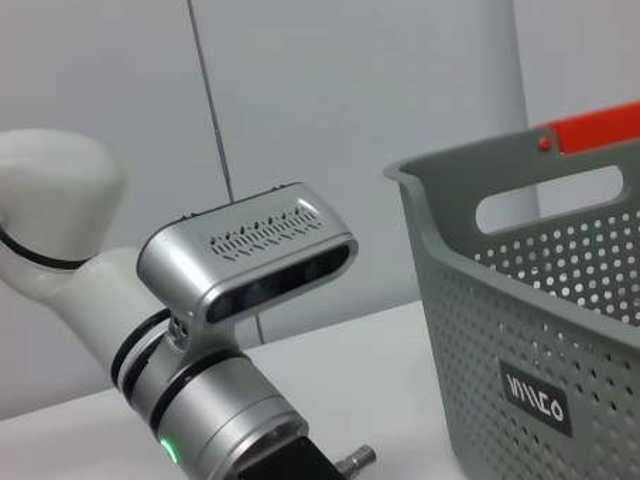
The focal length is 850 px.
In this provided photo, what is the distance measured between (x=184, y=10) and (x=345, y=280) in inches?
12.18

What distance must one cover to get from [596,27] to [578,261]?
34.7 centimetres

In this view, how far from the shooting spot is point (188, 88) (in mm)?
795

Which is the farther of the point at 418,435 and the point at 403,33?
the point at 403,33

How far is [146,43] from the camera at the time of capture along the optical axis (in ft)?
2.544

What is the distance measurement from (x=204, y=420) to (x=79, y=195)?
16.1 cm

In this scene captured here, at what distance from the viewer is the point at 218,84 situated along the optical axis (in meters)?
0.801

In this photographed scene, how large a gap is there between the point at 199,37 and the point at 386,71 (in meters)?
0.187

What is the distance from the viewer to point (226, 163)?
820 millimetres

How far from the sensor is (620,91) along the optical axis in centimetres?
87.4

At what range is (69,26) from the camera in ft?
2.475

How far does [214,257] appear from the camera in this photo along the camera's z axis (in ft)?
1.315

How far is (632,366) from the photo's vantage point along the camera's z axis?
0.329m

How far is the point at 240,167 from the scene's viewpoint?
824mm

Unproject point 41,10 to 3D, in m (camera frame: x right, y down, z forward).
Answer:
(-0.245, -0.203, 0.745)

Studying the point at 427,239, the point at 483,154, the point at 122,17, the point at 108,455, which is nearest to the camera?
the point at 427,239

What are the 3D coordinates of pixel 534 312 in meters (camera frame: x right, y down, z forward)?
(0.094, 0.032, 0.381)

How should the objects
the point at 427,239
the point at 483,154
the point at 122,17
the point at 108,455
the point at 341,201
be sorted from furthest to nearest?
the point at 341,201 > the point at 122,17 > the point at 108,455 > the point at 483,154 > the point at 427,239

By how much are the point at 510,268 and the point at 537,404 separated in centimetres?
19.3

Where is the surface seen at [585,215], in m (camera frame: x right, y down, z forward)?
(0.183, -0.017, 0.599)

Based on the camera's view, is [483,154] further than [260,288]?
Yes

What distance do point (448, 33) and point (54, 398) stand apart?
0.525 metres

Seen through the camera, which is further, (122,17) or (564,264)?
(122,17)
